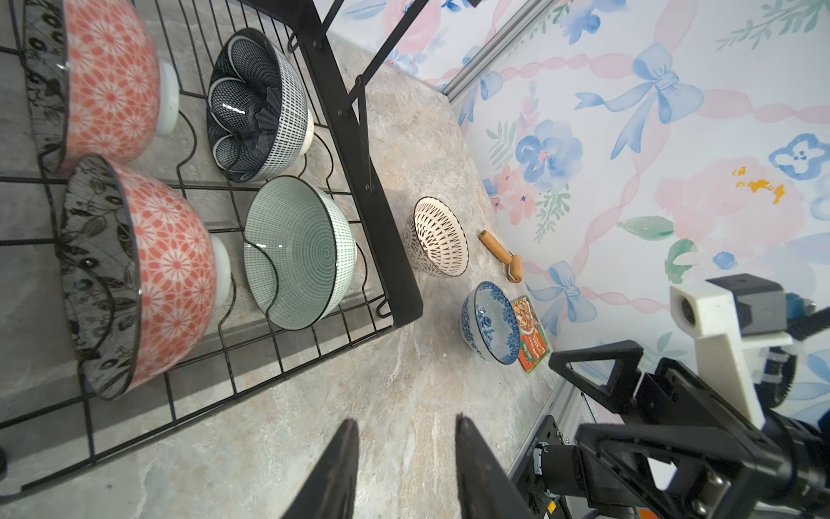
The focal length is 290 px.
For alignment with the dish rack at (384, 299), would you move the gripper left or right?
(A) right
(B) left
(B) left
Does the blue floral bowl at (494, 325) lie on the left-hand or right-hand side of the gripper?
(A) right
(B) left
(A) right
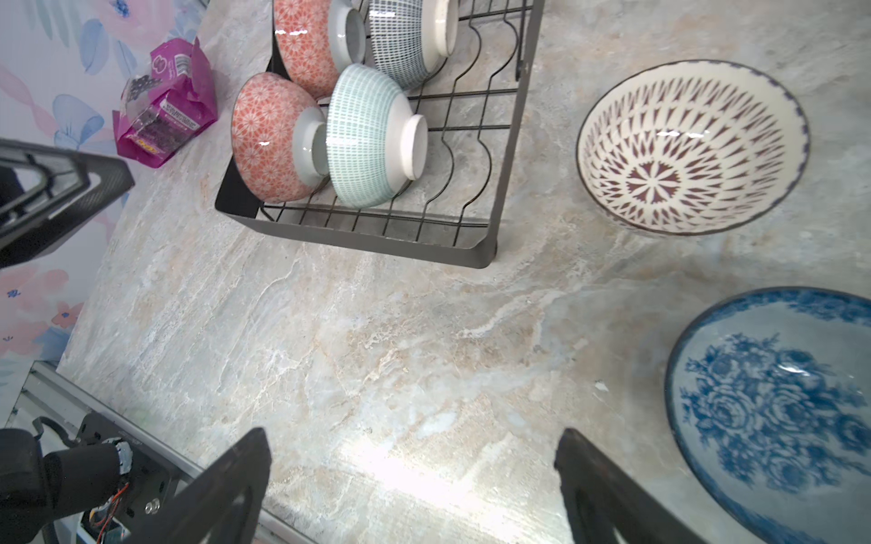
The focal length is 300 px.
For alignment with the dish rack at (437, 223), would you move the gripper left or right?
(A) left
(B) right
(B) right
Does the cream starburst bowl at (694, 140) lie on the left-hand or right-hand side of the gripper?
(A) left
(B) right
(B) right
